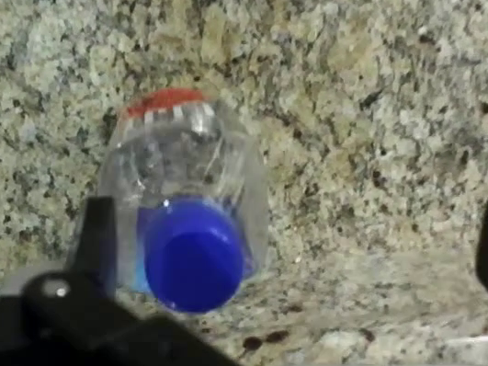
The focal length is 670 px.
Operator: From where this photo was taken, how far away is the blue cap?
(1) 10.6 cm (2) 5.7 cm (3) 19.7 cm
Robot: 3
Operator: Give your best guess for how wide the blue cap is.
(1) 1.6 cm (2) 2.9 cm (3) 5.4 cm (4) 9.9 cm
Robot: 2
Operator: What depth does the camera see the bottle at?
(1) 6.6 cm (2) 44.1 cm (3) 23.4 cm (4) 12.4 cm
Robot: 3
